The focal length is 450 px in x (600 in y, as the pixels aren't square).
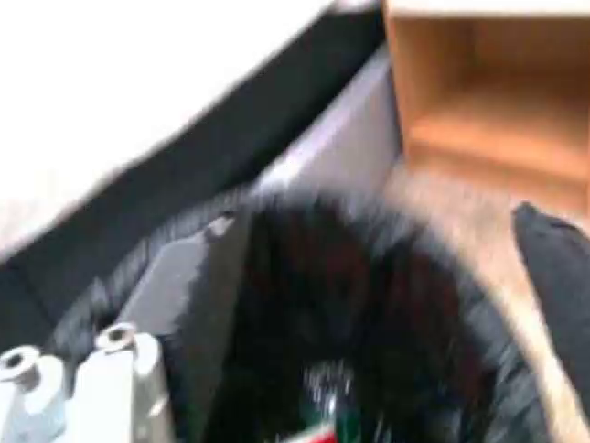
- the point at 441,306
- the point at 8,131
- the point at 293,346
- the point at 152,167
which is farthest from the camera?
the point at 152,167

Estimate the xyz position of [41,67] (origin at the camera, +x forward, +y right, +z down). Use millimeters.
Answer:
(535, -283, -130)

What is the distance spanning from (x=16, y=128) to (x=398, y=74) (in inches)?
25.62

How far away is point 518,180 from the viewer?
802 mm

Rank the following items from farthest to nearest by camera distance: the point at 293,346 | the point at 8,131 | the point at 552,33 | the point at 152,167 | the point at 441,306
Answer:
1. the point at 552,33
2. the point at 152,167
3. the point at 8,131
4. the point at 293,346
5. the point at 441,306

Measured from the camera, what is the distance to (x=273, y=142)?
0.782 meters

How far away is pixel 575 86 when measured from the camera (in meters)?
0.852

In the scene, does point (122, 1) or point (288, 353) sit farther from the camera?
point (122, 1)

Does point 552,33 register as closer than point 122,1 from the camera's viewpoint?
No

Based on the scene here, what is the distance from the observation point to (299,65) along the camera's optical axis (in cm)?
79.9

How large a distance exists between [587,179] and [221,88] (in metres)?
0.607

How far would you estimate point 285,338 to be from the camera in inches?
14.08

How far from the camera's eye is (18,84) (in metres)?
0.524

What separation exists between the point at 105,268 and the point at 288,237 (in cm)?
42.8

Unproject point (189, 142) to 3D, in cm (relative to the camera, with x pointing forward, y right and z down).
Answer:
(68.8, -15.5, -8.8)

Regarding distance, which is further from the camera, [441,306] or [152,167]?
[152,167]

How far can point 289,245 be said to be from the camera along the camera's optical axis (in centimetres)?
31.6

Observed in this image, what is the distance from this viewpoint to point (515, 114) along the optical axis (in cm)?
86.8

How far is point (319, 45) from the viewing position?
0.828 m

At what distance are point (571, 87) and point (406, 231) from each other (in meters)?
0.801

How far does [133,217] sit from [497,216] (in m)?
0.621

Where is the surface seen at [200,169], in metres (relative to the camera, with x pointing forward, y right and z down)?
(0.707, -0.142, -0.059)

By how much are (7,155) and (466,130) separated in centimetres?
77.0
